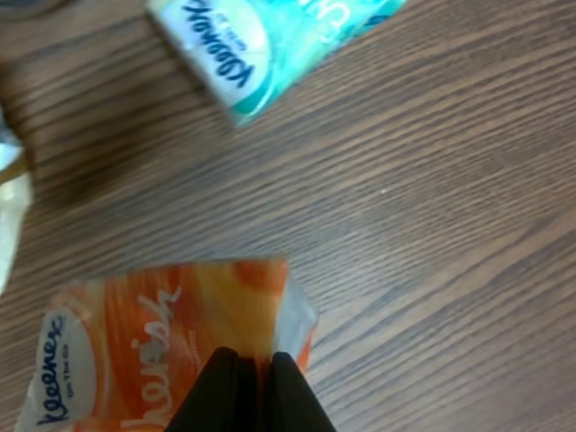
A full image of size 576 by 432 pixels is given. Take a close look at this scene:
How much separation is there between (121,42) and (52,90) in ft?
0.100

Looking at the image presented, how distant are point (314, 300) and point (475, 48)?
124 millimetres

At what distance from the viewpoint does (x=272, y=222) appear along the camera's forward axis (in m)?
0.192

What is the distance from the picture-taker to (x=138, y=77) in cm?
16.2

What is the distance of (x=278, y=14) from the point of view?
0.137 m

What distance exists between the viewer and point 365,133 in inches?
7.39

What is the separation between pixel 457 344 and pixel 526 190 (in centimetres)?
8.2

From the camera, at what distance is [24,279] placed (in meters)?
0.178

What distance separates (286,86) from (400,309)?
0.124 metres

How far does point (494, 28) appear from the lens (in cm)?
18.4

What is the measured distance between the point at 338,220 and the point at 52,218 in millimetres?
117

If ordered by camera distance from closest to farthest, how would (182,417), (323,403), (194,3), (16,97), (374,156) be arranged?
(182,417) < (194,3) < (16,97) < (374,156) < (323,403)

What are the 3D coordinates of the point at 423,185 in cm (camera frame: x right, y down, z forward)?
(5.8, -1.3, 20.1)

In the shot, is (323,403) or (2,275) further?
(323,403)

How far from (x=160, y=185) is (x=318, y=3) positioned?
89mm

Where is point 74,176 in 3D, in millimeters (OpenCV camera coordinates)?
(-82, -15, 169)

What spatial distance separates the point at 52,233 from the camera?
174 mm

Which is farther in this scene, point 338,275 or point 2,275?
point 338,275

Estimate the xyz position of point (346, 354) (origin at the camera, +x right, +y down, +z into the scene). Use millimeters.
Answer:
(28, 66, 222)

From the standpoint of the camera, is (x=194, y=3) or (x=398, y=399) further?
(x=398, y=399)

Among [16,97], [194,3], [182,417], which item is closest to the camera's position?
[182,417]

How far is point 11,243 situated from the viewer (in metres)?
0.167

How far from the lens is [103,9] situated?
153mm
